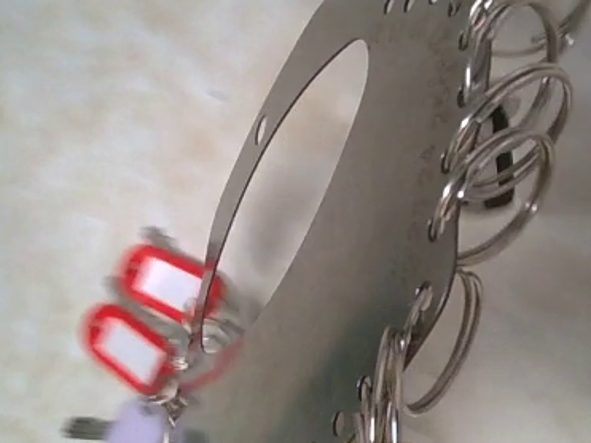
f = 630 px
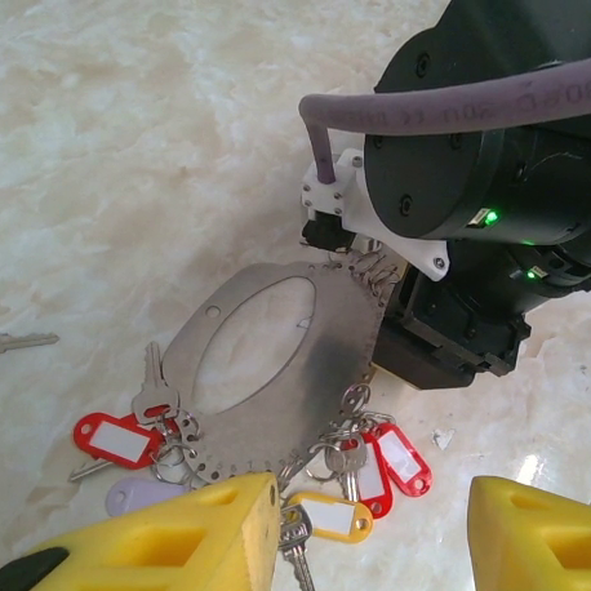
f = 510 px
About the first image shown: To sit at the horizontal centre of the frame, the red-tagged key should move right.
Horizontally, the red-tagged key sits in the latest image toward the right.
